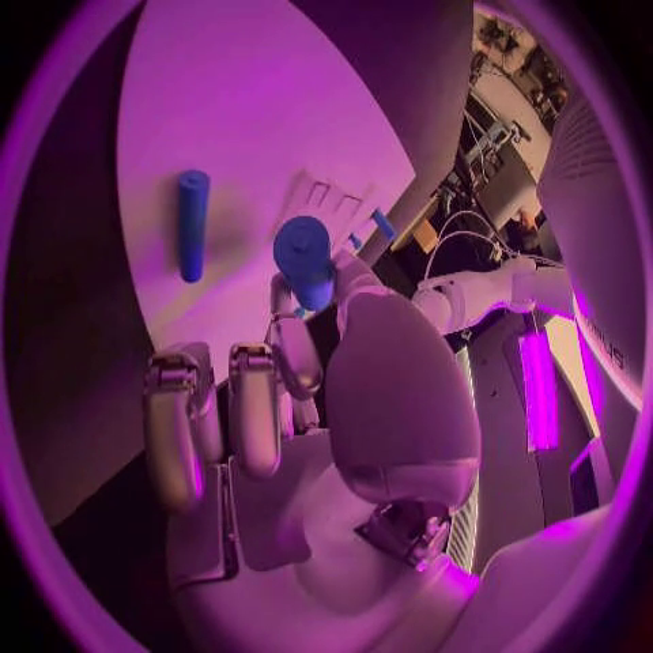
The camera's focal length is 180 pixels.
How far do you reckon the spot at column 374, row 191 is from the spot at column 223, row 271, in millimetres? Straight line: 197mm.
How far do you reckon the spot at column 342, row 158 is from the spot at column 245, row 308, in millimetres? Straight line: 155mm.
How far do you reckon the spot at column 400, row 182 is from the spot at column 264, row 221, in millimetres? Straight line: 247mm.
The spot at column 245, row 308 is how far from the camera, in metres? Estimated at 0.194m.
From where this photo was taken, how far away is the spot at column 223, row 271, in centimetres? That's 12.8cm.
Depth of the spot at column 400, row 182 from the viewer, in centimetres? Roughly 24.9cm from the viewpoint.
